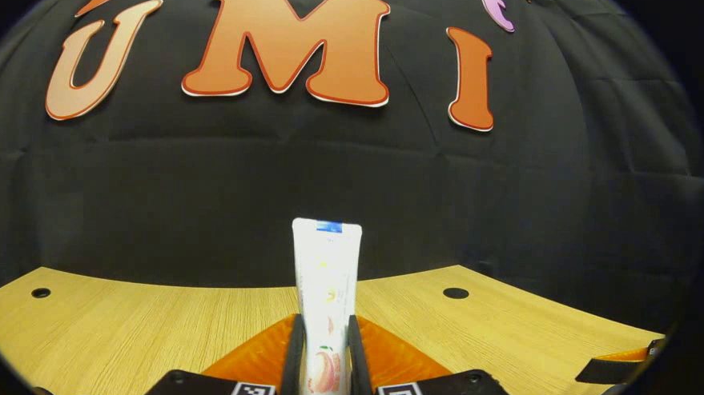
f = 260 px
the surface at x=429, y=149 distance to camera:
52 centimeters
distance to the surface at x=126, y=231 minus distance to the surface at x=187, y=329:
6 centimeters
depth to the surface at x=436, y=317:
36 centimeters
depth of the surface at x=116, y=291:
29 centimeters
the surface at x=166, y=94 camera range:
32 centimeters
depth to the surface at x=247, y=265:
41 centimeters
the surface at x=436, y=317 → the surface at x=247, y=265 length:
34 centimeters
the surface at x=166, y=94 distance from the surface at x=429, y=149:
52 centimeters
